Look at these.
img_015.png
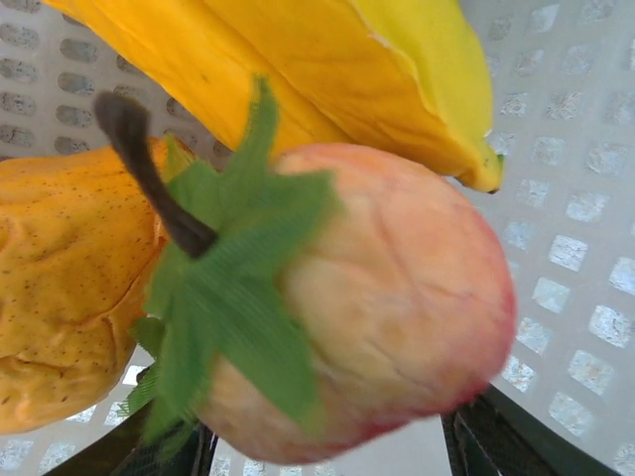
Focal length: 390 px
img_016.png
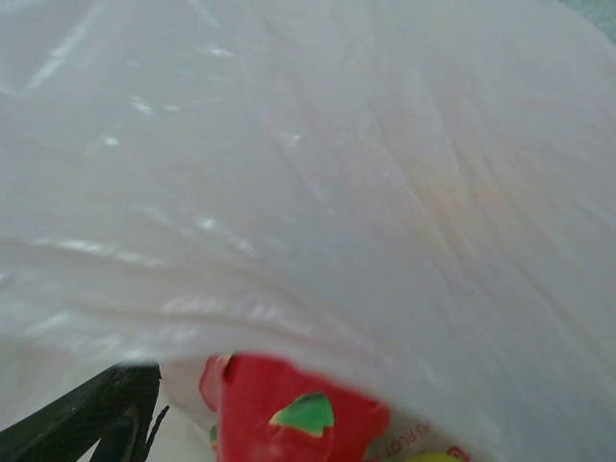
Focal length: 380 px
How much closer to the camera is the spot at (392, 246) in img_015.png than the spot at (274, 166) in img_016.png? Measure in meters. 0.265 m
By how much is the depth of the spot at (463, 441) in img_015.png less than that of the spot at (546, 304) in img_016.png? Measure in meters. 0.152 m
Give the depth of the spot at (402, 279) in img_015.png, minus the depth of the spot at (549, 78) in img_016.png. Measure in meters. -0.231 m
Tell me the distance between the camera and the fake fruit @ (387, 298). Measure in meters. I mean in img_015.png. about 0.069 m
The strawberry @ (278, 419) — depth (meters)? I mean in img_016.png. about 0.165 m
